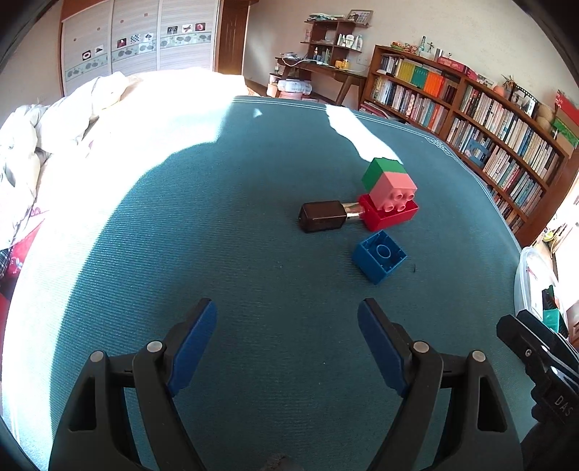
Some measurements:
Query: Is less or more of the red brick @ (388,216) found on the photo's right half than on its left half?
Result: more
Query: If the camera rolled a full turn around its lens axis, which side of the image would the pink-and-green brick @ (388,181) be on, right or left?
Result: right
